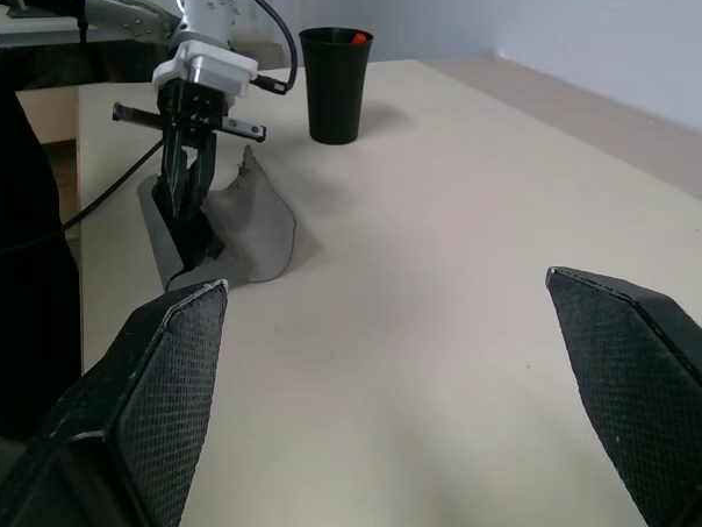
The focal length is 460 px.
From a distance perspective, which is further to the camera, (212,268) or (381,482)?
(212,268)

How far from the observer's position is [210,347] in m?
0.089

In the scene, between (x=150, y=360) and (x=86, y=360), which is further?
(x=86, y=360)

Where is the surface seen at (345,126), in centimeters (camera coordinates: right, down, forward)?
(-0.6, -15.8, 52.8)

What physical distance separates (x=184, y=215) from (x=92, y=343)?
114 millimetres

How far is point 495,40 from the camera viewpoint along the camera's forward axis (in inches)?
34.80

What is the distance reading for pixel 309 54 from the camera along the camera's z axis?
1.550 feet

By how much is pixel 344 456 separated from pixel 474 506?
6.7 cm

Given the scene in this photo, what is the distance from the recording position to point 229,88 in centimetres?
33.8

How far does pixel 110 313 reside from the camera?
313 mm

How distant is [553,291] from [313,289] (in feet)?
0.824

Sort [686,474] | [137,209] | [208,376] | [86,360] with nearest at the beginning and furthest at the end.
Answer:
[686,474], [208,376], [86,360], [137,209]

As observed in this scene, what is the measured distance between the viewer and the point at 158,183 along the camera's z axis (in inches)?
14.99

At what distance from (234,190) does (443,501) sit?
1.068 feet

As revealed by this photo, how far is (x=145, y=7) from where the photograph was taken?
14.03 inches

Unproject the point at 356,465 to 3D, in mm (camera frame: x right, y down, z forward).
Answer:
(3, 103, 233)

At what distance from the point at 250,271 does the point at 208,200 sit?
105 mm

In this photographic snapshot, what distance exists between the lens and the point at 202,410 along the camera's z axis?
82 millimetres

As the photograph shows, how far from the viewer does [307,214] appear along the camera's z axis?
0.418m

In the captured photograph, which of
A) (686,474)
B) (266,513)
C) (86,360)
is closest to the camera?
(686,474)

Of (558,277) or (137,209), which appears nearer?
(558,277)

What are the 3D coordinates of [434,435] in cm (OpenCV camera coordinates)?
(4.5, 9.3, 24.8)
